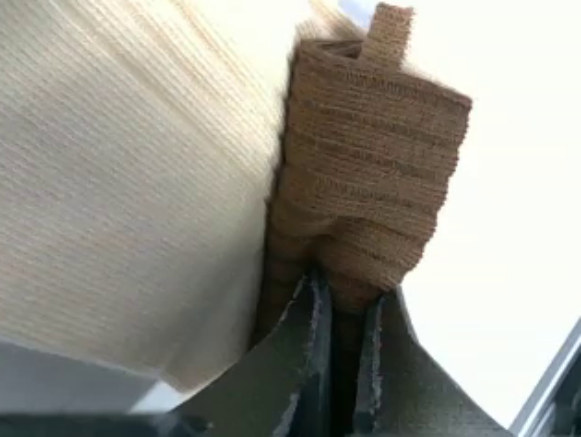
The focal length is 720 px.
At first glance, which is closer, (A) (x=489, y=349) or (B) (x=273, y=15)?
(B) (x=273, y=15)

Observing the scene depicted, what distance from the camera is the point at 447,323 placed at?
0.24 m

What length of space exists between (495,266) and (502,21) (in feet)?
0.31

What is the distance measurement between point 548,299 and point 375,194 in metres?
0.22

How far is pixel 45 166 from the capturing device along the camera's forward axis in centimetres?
10.6

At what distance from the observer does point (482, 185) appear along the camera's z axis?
232mm

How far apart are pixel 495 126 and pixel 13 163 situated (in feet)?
0.53

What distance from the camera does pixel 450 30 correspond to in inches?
7.41

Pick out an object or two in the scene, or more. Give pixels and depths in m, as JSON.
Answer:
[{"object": "cream fabric", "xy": [19, 94], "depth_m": 0.099}]

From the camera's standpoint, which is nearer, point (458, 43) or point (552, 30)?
point (458, 43)

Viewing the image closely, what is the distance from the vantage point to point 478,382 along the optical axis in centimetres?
28.4

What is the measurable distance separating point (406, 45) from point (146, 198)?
5.3 cm

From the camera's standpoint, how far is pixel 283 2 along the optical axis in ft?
0.42

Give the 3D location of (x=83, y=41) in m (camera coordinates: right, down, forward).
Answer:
(-0.028, -0.024, 0.101)

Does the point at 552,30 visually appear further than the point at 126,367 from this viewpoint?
Yes

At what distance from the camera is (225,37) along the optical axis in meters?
0.12

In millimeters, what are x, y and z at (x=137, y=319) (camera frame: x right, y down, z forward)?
(-26, 17, 129)

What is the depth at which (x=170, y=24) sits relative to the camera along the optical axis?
111mm
